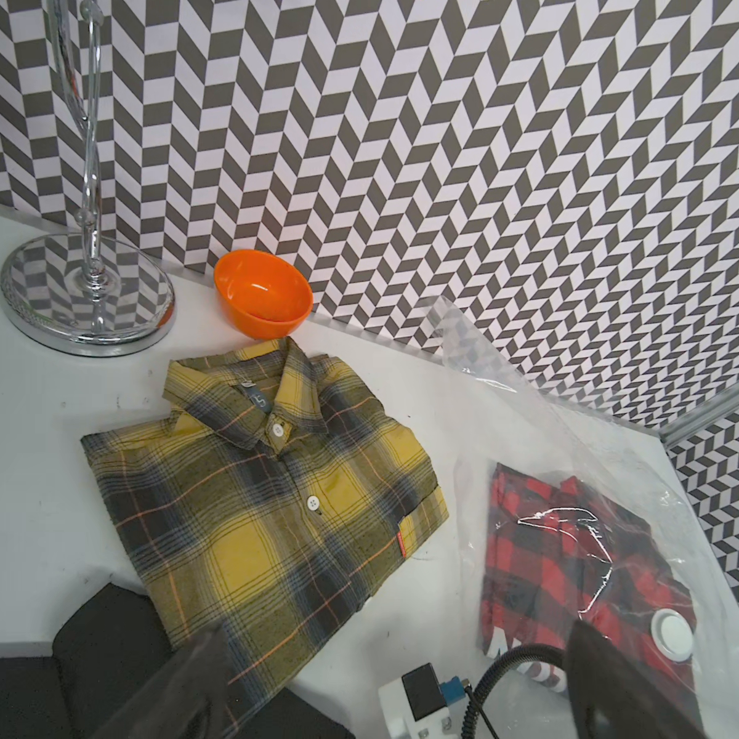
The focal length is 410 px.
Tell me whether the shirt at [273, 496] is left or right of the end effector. left
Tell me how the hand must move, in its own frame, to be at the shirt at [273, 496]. 7.5 cm to the left, 16.3 cm down, 22.1 cm forward
